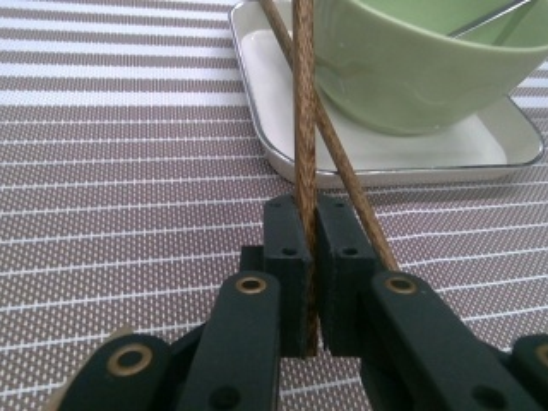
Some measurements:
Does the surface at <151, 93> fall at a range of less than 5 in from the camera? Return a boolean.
false

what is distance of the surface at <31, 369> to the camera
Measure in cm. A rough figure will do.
Roughly 11 cm from the viewpoint.

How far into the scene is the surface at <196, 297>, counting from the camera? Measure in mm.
130 mm.

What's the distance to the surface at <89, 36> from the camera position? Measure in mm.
212 mm from the camera.

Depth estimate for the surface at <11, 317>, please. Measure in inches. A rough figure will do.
Roughly 5 in from the viewpoint.

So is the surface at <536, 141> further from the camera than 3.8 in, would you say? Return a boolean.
true

